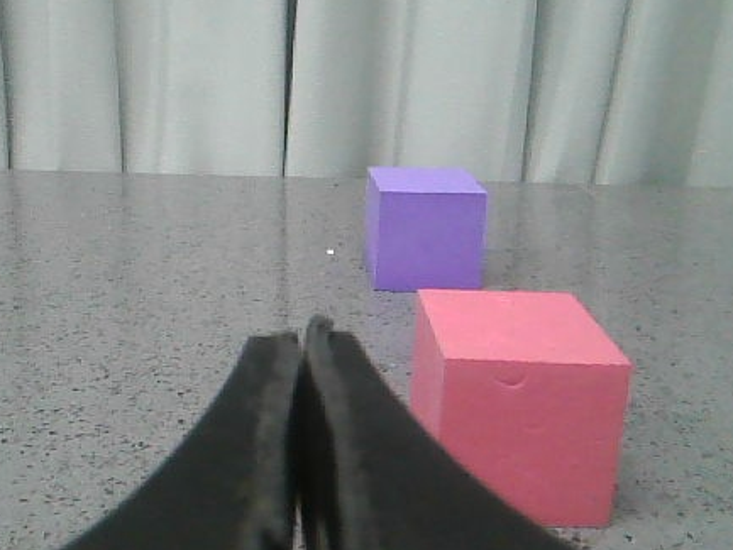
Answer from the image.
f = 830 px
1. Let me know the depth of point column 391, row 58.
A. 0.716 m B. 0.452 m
A
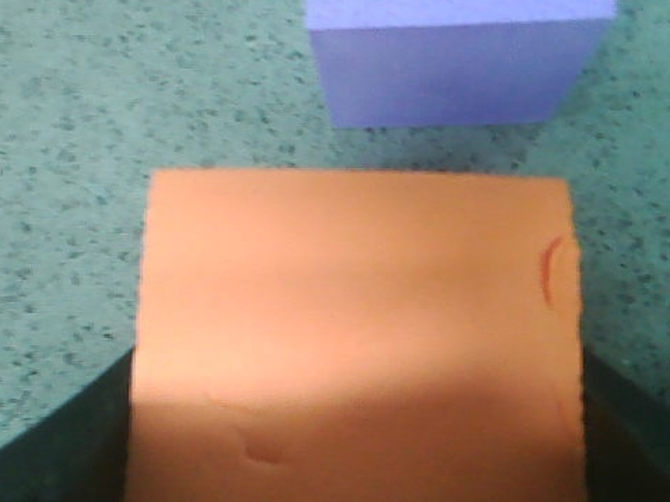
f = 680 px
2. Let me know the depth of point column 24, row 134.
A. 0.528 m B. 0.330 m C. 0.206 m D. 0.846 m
C
